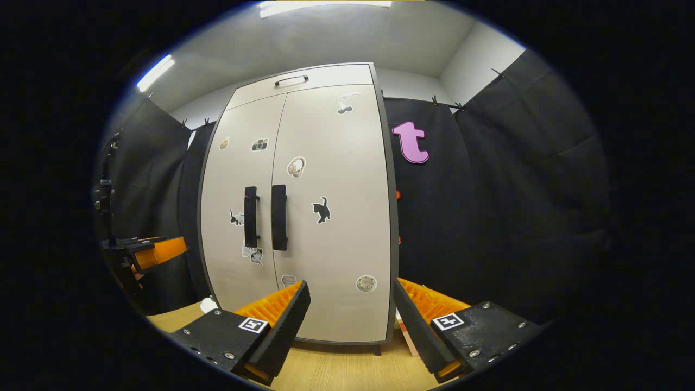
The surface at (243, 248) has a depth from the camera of 0.337 m.
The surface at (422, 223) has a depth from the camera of 0.727 m.
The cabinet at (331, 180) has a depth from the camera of 0.342 m.
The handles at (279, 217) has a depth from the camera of 0.303 m.
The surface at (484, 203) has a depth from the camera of 0.648 m.
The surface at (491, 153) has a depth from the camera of 0.590 m.
